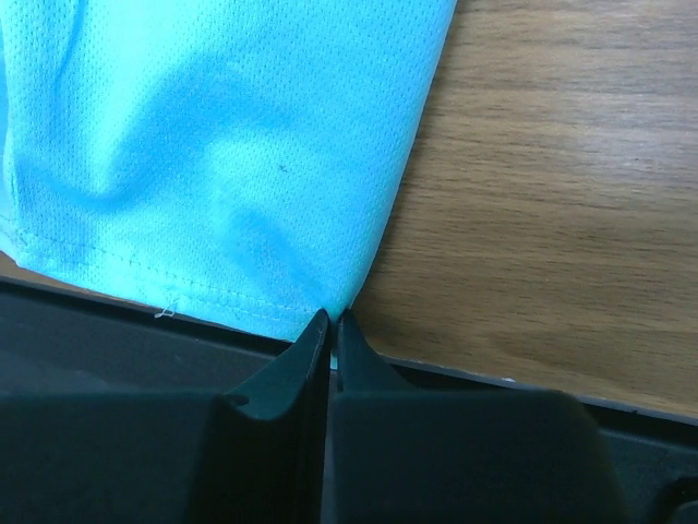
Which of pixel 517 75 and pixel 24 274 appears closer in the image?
pixel 517 75

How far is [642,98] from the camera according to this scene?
9.7 cm

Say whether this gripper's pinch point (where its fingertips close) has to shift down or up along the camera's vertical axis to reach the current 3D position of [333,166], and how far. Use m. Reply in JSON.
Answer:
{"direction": "up", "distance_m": 0.047}

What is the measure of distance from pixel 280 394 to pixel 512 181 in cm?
8.0

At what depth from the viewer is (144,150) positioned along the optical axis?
130 mm

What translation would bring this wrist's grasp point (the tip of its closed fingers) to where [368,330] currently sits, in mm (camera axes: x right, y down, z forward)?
(12, 4, 2)

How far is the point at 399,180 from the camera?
0.120 metres

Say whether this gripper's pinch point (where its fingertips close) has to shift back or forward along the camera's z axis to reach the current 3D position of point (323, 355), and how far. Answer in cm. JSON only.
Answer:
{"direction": "back", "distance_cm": 3.8}

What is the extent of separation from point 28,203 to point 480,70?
152 millimetres

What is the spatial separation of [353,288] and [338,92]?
0.059m

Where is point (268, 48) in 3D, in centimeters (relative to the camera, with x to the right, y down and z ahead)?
(-2.1, -5.5, 10.9)

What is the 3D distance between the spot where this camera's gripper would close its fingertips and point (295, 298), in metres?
0.016

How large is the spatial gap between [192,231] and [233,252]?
0.016 metres

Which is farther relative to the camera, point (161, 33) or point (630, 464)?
point (630, 464)

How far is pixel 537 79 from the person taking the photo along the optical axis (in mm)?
101

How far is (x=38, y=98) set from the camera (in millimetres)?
130

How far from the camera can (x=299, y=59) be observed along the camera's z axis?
10.9 centimetres

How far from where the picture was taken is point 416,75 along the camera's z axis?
0.103m

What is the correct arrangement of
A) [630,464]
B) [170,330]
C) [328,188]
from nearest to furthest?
[328,188], [630,464], [170,330]

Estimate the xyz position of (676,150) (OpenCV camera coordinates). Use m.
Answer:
(0.076, -0.027, 0.099)

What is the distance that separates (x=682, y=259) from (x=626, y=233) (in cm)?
1.6

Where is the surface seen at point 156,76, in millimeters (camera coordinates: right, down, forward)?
(-55, -52, 118)

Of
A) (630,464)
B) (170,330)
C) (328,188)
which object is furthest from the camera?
(170,330)

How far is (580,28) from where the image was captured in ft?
0.307

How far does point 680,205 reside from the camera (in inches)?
4.11

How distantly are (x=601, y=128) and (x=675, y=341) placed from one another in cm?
6.7

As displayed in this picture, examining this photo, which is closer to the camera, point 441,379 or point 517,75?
point 517,75
